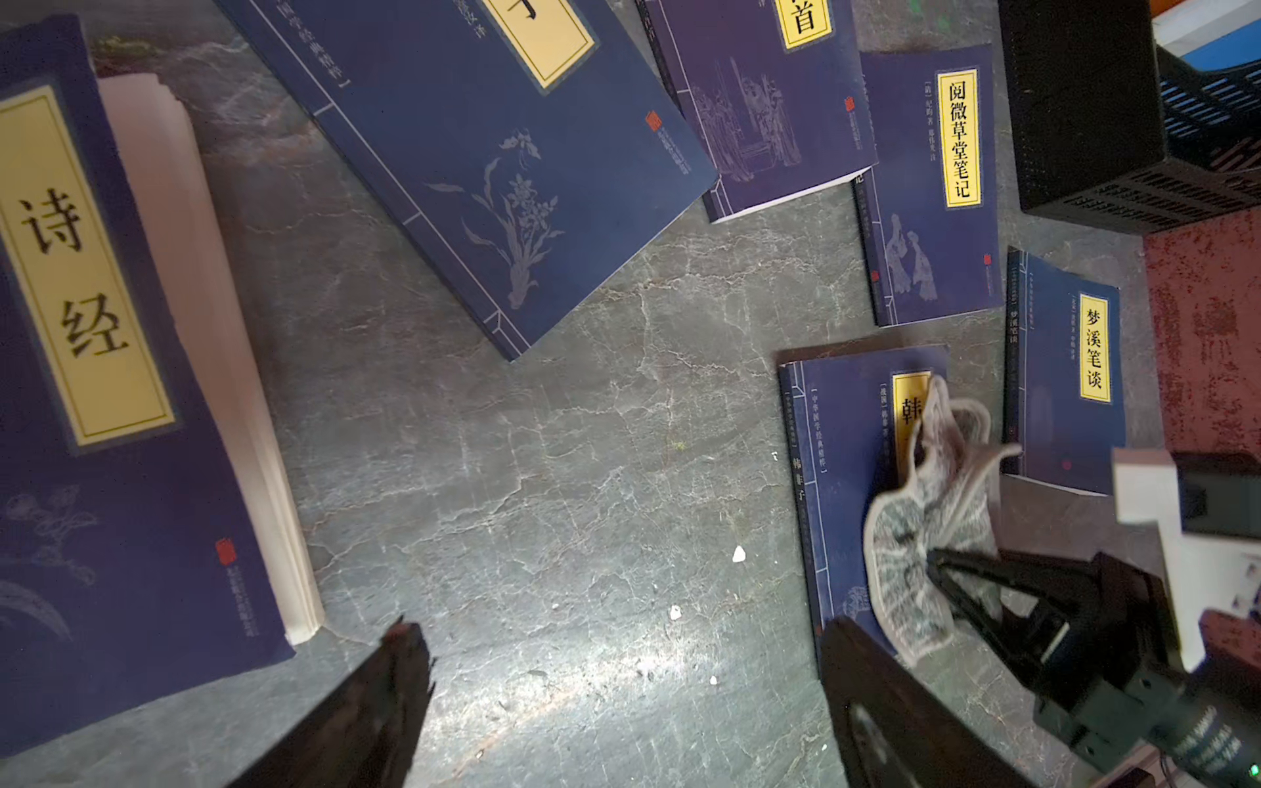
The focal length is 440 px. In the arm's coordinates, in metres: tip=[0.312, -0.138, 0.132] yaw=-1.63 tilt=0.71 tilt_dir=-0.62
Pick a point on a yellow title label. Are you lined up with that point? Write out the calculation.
Yellow title label: at (956, 86)
Spot straight below the gripper: (517, 536)
Offset right in the image: about 0.314 m
Offset up in the image: about 0.290 m
Image right, in the arm's axes = (cos(yaw), sin(yaw)) = (cos(-1.63), sin(-1.63)) = (-0.059, -0.998)
Image up, in the arm's axes = (-sin(yaw), cos(yaw)) = (0.998, -0.059)
Move = offset right * image right + offset up * image up = 0.314 * (-0.059, -0.998) + 0.290 * (0.998, -0.059) = (0.271, -0.330) m
Target = tip + move = (0.312, -0.138) + (0.271, -0.330) = (0.583, -0.468) m
Length of the move = sqrt(0.271^2 + (-0.330)^2) = 0.427 m
Lined up (within 0.02 m)? 0.427 >= 0.02, so no
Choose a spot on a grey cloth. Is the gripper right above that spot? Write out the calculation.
Grey cloth: at (934, 513)
Spot straight below the gripper: (517, 536)
Offset right in the image: about 0.252 m
Offset up in the image: about -0.001 m
Image right, in the arm's axes = (cos(yaw), sin(yaw)) = (cos(-1.63), sin(-1.63)) = (-0.059, -0.998)
Image up, in the arm's axes = (-sin(yaw), cos(yaw)) = (0.998, -0.059)
Move = offset right * image right + offset up * image up = 0.252 * (-0.059, -0.998) + (-0.001) * (0.998, -0.059) = (-0.016, -0.251) m
Target = tip + move = (0.312, -0.138) + (-0.016, -0.251) = (0.296, -0.389) m
Length of the move = sqrt((-0.016)^2 + (-0.251)^2) = 0.252 m
Lined up (within 0.02 m)? 0.252 >= 0.02, so no
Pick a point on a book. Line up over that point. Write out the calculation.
Book: at (496, 113)
Spot straight below the gripper: (517, 536)
Offset right in the image: about -0.018 m
Offset up in the image: about 0.178 m
Image right, in the arm's axes = (cos(yaw), sin(yaw)) = (cos(-1.63), sin(-1.63)) = (-0.059, -0.998)
Image up, in the arm's axes = (-sin(yaw), cos(yaw)) = (0.998, -0.059)
Move = offset right * image right + offset up * image up = -0.018 * (-0.059, -0.998) + 0.178 * (0.998, -0.059) = (0.179, 0.007) m
Target = tip + move = (0.312, -0.138) + (0.179, 0.007) = (0.491, -0.131) m
Length of the move = sqrt(0.179^2 + 0.007^2) = 0.179 m
Lined up before the move (within 0.02 m)? 0.179 >= 0.02, so no
